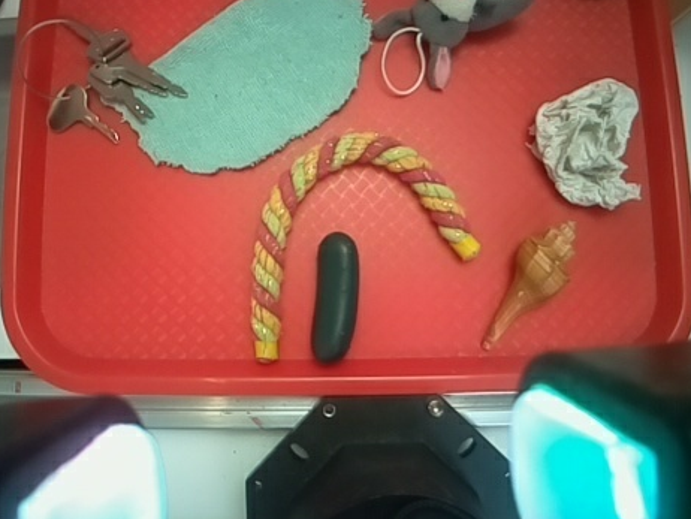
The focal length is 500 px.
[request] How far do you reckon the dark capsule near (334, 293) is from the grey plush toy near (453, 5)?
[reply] The straight-line distance between the dark capsule near (334, 293) and the grey plush toy near (453, 5) is 18 centimetres.
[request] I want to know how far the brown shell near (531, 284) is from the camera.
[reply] The distance between the lens and the brown shell near (531, 284) is 28 centimetres.
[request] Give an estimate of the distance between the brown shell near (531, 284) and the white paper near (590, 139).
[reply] The distance of the brown shell near (531, 284) from the white paper near (590, 139) is about 10 centimetres.
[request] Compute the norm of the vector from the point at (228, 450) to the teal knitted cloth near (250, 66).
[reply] The segment joining the point at (228, 450) and the teal knitted cloth near (250, 66) has a length of 24 centimetres.
